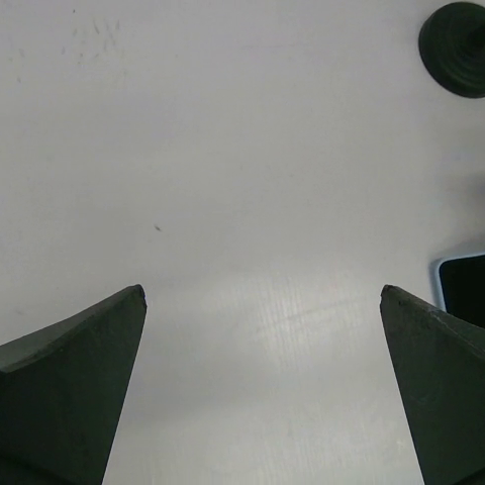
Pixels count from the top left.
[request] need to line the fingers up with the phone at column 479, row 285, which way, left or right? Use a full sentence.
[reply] Measured against the claw, the phone at column 479, row 285 lies right.
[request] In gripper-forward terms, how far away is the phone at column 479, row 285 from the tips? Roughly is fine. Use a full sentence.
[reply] Measured along the approach axis, the fingertips are short of the phone at column 479, row 285 by 14 cm.
